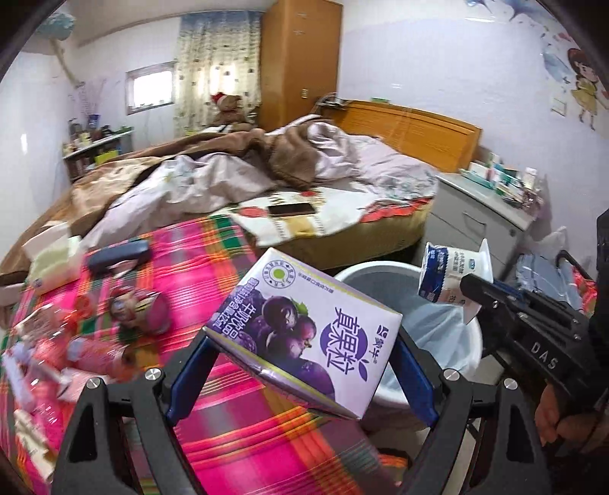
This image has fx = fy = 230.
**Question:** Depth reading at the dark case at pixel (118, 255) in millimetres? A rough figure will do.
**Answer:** 312 millimeters

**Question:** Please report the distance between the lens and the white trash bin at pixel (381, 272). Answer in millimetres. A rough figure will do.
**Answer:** 367 millimeters

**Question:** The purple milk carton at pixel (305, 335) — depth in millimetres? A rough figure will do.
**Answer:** 85 millimeters

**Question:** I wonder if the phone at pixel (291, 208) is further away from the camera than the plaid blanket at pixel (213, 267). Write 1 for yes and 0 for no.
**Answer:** 1

